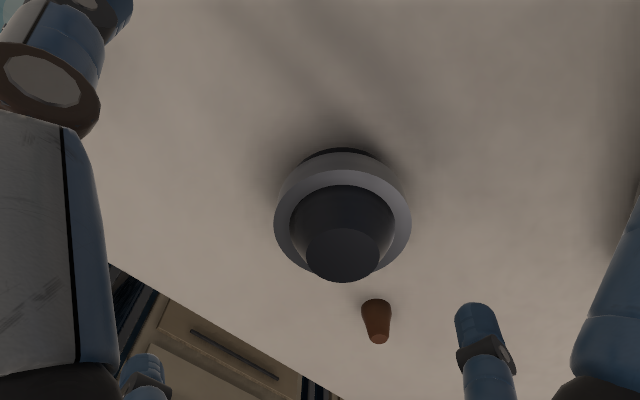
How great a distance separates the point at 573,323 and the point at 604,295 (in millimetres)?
446

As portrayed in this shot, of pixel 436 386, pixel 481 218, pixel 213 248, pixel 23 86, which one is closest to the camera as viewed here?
pixel 23 86

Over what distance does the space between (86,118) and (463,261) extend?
356 millimetres

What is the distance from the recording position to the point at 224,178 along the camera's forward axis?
0.33 m

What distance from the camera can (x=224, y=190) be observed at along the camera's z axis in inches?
13.21

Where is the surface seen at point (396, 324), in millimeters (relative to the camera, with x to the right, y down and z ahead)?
(85, 138, 430)

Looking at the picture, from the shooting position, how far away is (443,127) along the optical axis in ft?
0.97

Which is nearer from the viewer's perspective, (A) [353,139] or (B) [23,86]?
(B) [23,86]

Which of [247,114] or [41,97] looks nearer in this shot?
[41,97]

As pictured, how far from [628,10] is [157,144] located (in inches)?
13.44

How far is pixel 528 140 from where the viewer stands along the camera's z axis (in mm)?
300

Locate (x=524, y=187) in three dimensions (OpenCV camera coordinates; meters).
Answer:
(0.170, -0.010, 0.324)

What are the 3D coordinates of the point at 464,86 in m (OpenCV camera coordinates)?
(0.103, -0.081, 0.278)

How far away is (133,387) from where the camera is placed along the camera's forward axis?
0.594ft

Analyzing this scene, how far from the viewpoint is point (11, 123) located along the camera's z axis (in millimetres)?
66

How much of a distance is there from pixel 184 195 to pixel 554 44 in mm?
303

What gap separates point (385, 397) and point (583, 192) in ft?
1.16

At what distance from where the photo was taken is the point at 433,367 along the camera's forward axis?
473 mm

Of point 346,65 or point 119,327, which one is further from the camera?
point 119,327

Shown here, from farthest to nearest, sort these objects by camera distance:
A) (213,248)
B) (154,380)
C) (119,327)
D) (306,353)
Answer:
1. (119,327)
2. (306,353)
3. (213,248)
4. (154,380)

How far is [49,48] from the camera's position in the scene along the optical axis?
0.08 metres

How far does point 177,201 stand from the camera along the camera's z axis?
34.4cm

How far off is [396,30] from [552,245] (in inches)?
9.70
